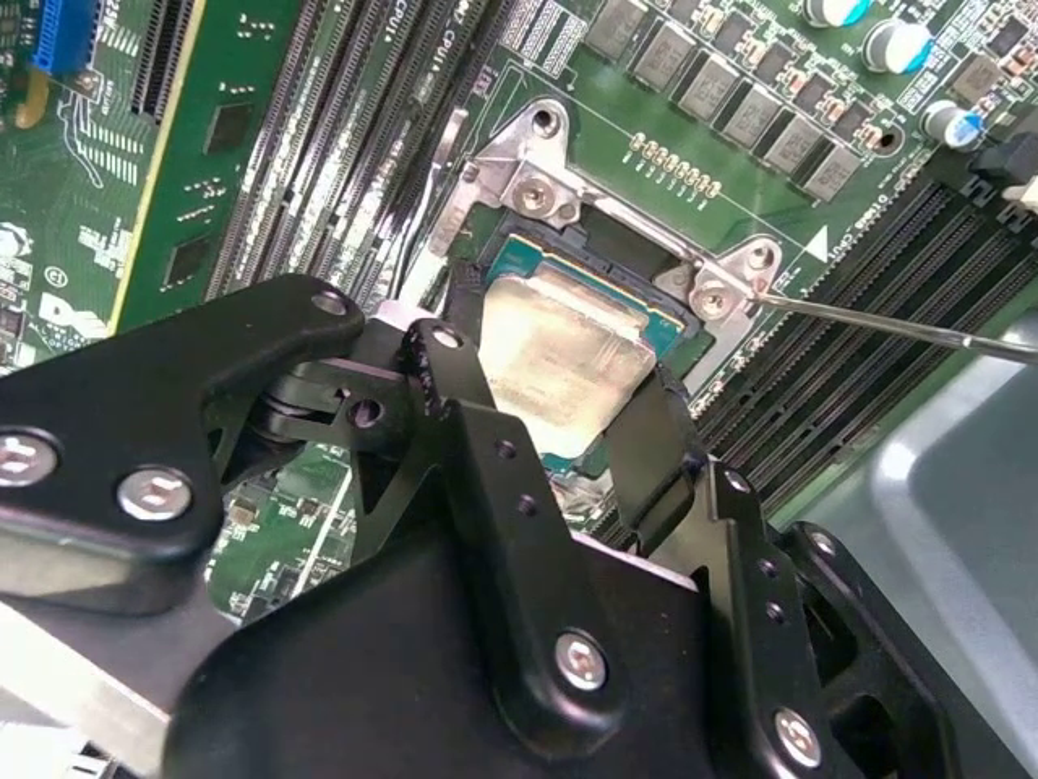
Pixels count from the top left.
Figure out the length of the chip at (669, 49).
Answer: 1.0 centimeters
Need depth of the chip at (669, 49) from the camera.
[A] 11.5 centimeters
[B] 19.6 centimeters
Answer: [A]
